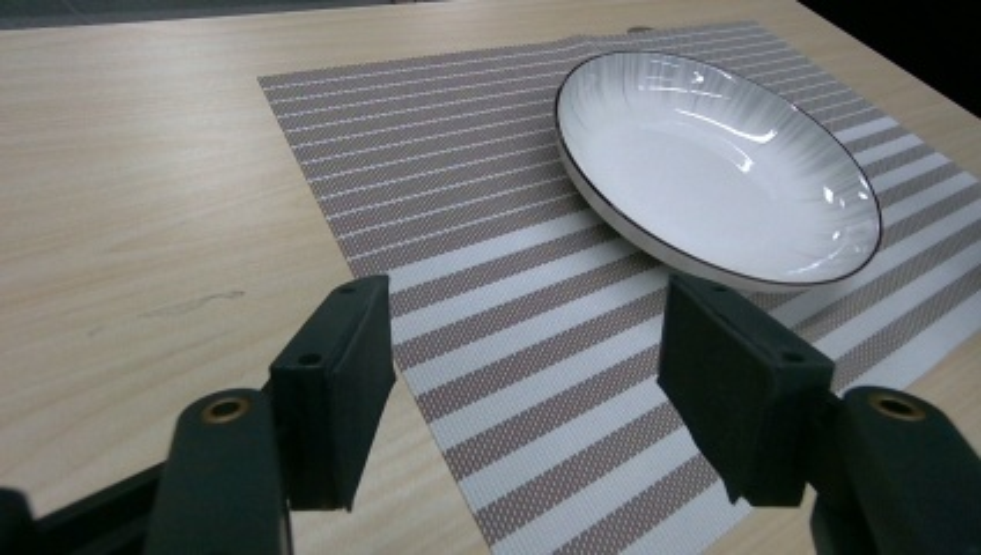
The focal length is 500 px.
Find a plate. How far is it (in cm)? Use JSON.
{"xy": [706, 167], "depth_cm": 30.9}
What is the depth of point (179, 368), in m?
0.177
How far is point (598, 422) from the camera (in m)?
0.198
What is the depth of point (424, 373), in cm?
19.5
